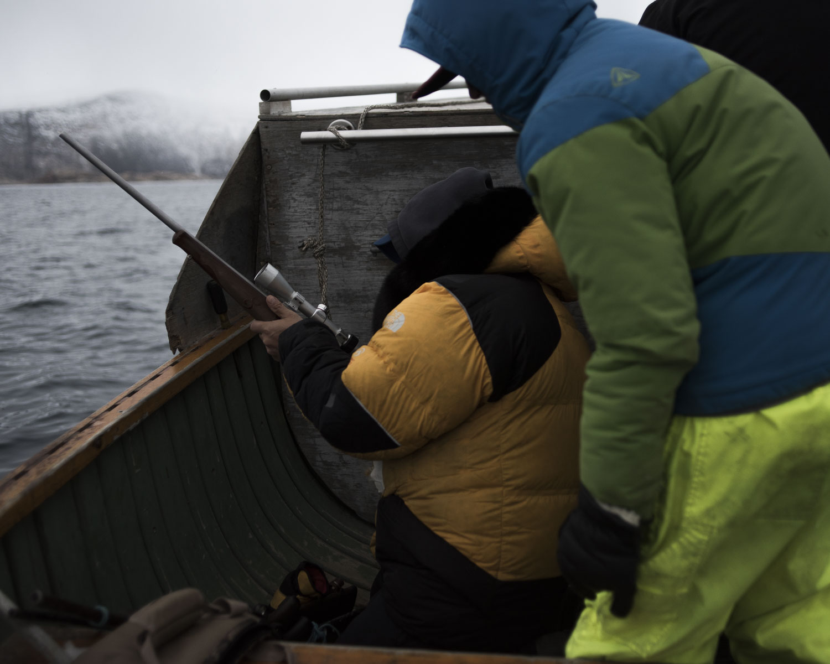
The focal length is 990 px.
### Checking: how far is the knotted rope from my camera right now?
2.83 m

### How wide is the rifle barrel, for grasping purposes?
0.02 m

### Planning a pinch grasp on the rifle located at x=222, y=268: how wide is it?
0.05 m

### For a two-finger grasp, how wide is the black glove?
0.13 m

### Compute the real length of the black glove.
0.22 m

